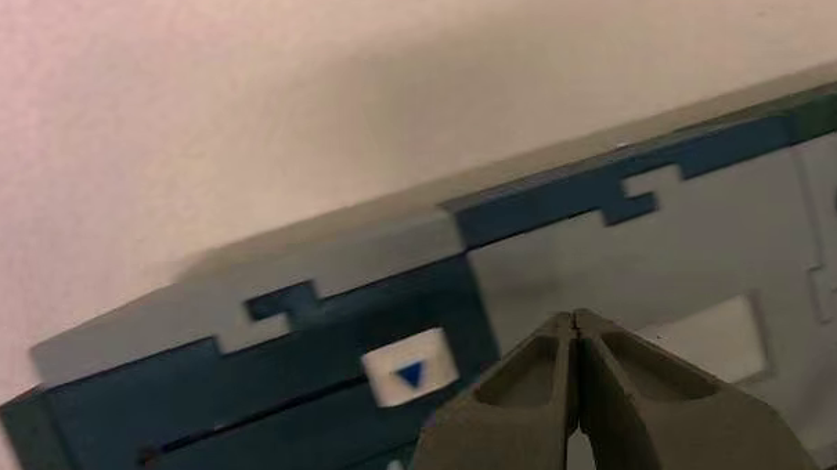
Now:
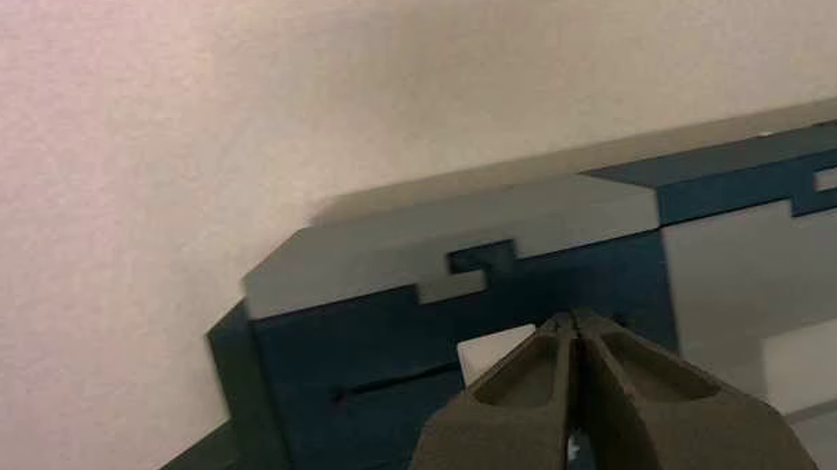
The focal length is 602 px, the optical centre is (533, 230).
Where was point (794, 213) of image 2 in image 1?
[607, 222]
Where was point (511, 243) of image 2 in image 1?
[310, 284]
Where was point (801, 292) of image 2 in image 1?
[628, 300]
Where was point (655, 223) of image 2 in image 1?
[459, 248]
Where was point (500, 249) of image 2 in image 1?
[299, 291]
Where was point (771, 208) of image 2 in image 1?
[581, 219]
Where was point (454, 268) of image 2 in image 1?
[255, 315]
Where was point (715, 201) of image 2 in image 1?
[521, 219]
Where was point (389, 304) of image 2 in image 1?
[189, 358]
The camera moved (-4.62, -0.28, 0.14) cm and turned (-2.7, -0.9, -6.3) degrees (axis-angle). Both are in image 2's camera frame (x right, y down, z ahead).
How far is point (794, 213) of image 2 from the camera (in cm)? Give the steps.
Same point in image 1: (607, 222)
Lens distortion: small
Without the rotation = (607, 222) rotated by (2.7, 0.9, 6.3) degrees = (619, 202)
Parallax in x = 619 - 794 = -175 px
Pixels from centre = 619 - 533 = 86 px
Depth = (focal length * move right - pixels from centre * move ahead) / parallax = (602 * (-4.62) - 86 * 0.14) / (-175) = (-2781.24 - 12.04) / (-175) = -2793.28 / (-175) = 16.0 cm
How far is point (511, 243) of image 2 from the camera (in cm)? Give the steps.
Same point in image 1: (310, 284)
Lens distortion: small
Without the rotation = (310, 284) rotated by (2.7, 0.9, 6.3) degrees = (318, 231)
Parallax in x = 318 - 511 = -193 px
Pixels from centre = 318 - 533 = -215 px
Depth = (focal length * move right - pixels from centre * move ahead) / parallax = (602 * (-4.62) - (-215) * 0.14) / (-193) = (-2781.24 - (-30.1)) / (-193) = -2751.14 / (-193) = 14.3 cm
